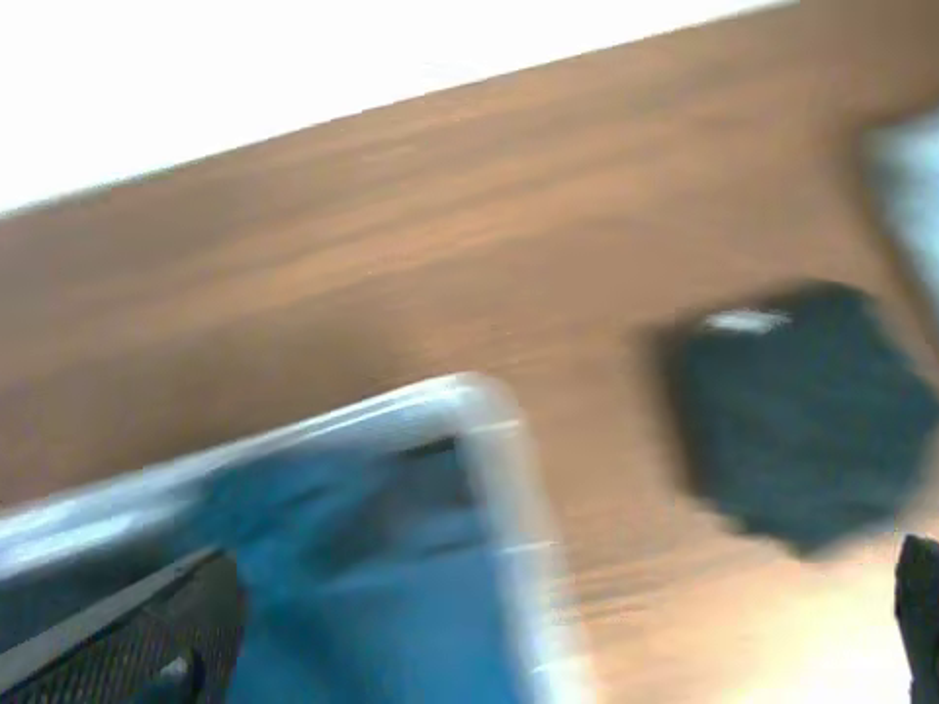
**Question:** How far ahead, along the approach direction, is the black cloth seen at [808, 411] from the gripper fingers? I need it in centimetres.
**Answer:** 26.9 cm in the pointing direction.

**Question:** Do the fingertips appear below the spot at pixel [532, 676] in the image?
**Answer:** No.

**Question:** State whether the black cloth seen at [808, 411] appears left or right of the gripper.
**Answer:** right

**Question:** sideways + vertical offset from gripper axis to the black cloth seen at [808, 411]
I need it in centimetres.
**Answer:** You'd move 16.1 cm right and 12.5 cm down.

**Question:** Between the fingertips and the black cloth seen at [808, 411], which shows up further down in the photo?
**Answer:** The fingertips are further down in the photo.

